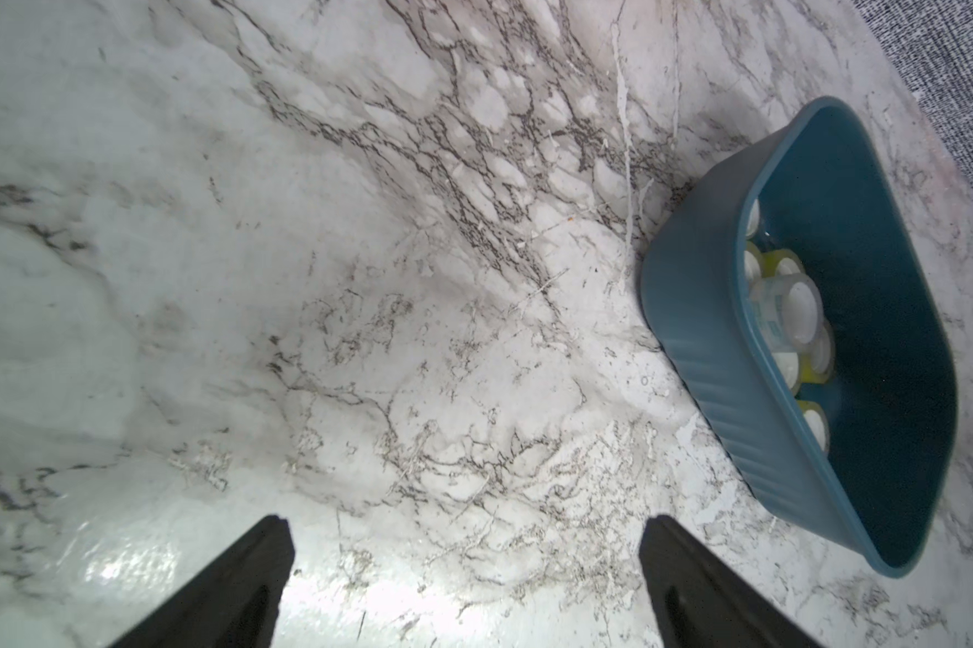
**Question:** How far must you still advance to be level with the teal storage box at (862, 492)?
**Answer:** 11 cm

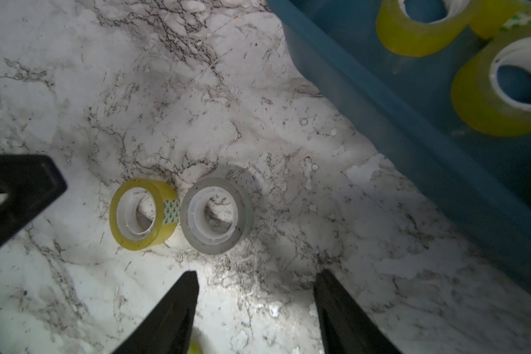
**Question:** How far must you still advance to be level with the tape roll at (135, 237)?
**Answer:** 5 cm

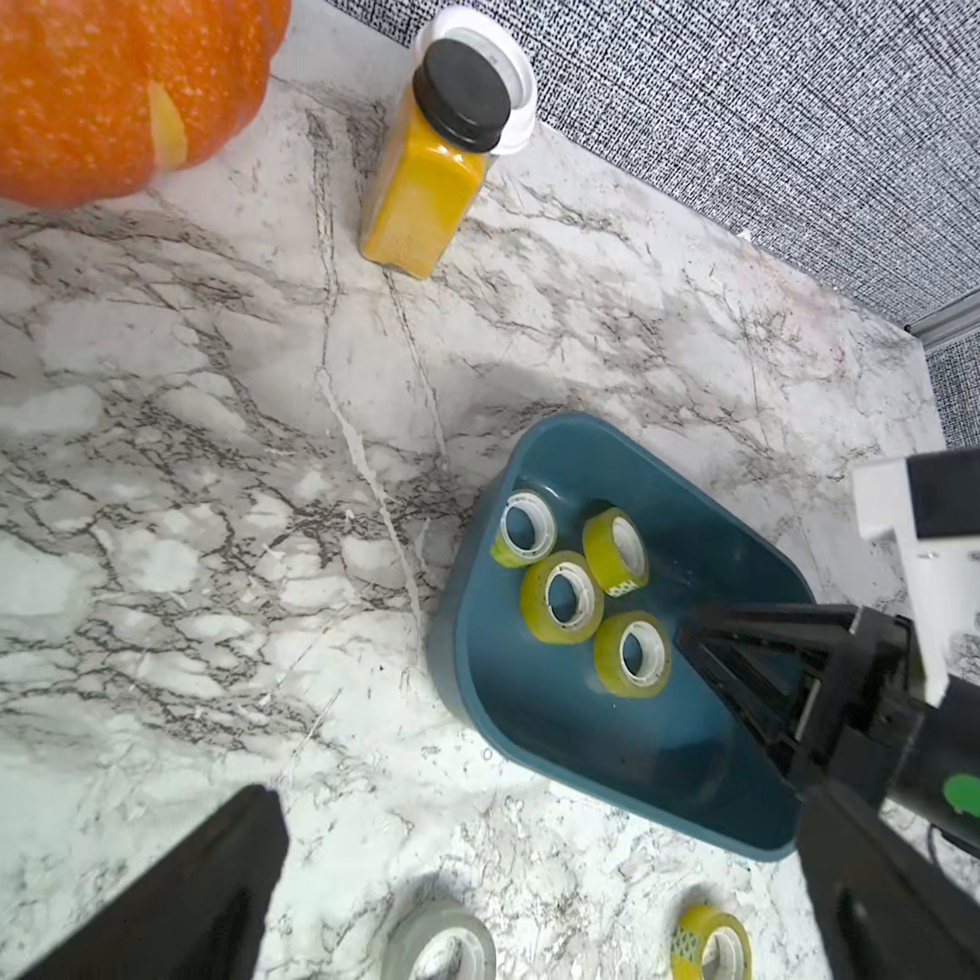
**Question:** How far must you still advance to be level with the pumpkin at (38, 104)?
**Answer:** 14 cm

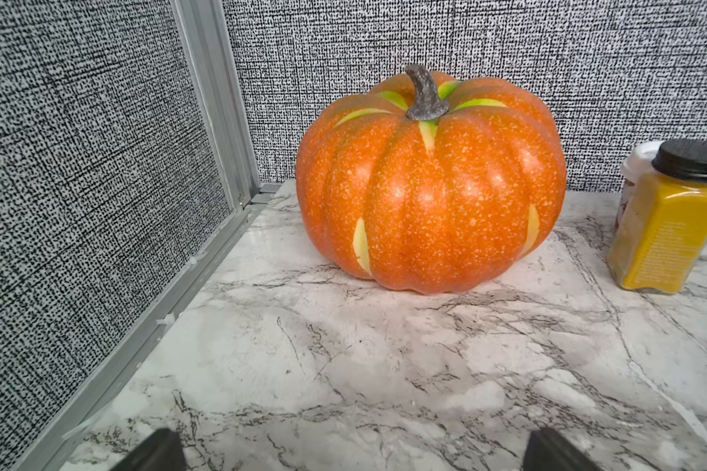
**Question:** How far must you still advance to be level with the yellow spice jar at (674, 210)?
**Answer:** 17 cm

